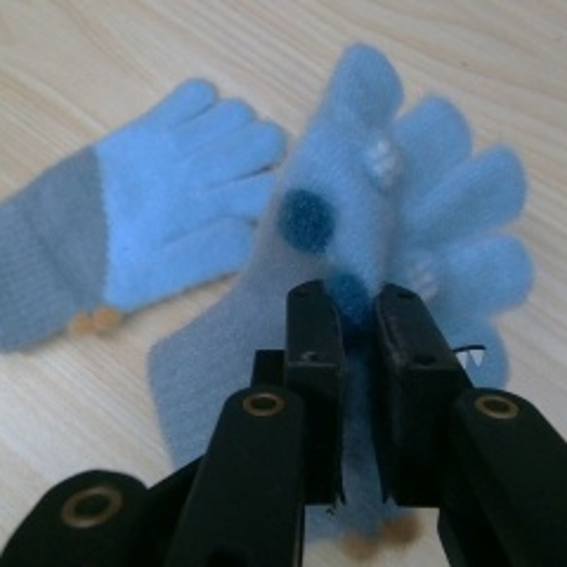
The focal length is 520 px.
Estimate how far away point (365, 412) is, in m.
0.09
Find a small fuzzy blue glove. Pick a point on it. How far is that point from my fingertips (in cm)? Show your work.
Where the fingertips would meet: pixel (337, 313), depth ≈ 11.2 cm
Small fuzzy blue glove: pixel (126, 227), depth ≈ 20.3 cm
Forward = object depth - fingertip depth = 20.3 - 11.2 = 9.1 cm
Right of the fingertips ≈ -7.6 cm
Down from the fingertips ≈ -2.8 cm
Straight-line distance = √(forward² + right² + down²) = √(9.1² + (-7.6)² + (-2.8)²) = 12.2 cm
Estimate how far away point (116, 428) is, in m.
0.19
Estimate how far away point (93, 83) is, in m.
0.23
